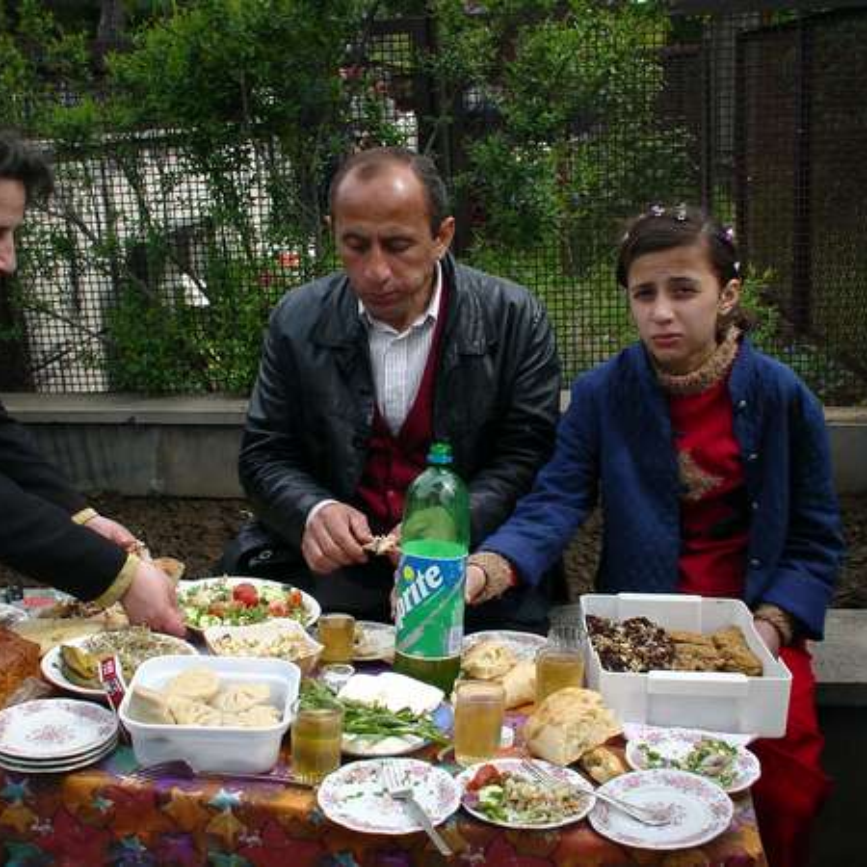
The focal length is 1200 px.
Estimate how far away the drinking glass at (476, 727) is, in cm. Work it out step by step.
Endpoints: (478, 680), (478, 762)
Actual size: about 13.9 cm
Size in pixels = 762 - 680 = 82 px
Depth = focal length * actual size / size in pixels = 1200 * 13.9 / 82 = 203.4 cm
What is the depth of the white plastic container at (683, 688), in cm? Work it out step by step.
Endpoints: (585, 654), (790, 673)
Actual size: about 36.5 cm
Size in pixels = sqrt((790 - 585)^2 + (673 - 654)^2) = 206 px
Depth = focal length * actual size / size in pixels = 1200 * 36.5 / 206 = 212.6 cm
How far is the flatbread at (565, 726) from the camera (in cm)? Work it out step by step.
Endpoints: (528, 751), (604, 702)
Actual size: about 15.5 cm
Size in pixels = sqrt((604 - 528)^2 + (751 - 702)^2) = 90 px
Depth = focal length * actual size / size in pixels = 1200 * 15.5 / 90 = 206.7 cm
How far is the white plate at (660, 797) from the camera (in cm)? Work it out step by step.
Endpoints: (589, 812), (734, 812)
Actual size: about 22.8 cm
Size in pixels = 734 - 589 = 145 px
Depth = focal length * actual size / size in pixels = 1200 * 22.8 / 145 = 188.7 cm
